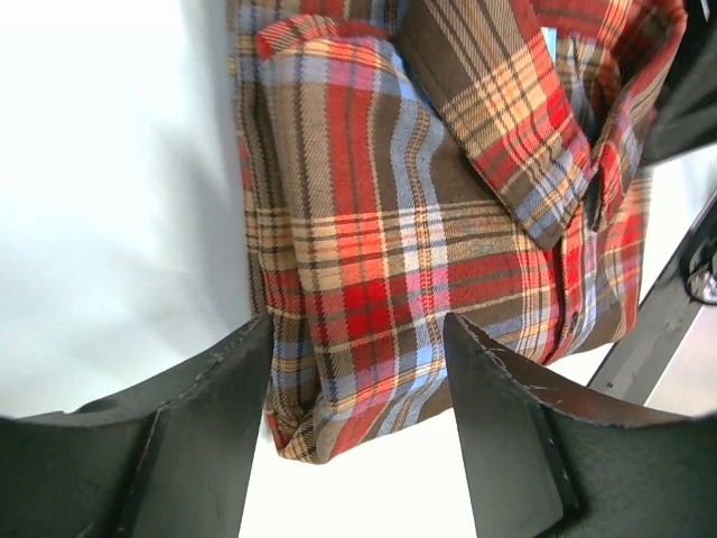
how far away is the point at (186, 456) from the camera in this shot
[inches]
About 3 inches
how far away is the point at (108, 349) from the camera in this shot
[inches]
About 6 inches
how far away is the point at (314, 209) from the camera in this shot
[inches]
About 5 inches
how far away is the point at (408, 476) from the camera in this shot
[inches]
About 10 inches
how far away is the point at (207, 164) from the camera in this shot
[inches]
About 6 inches
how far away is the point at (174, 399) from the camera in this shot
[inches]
About 3 inches
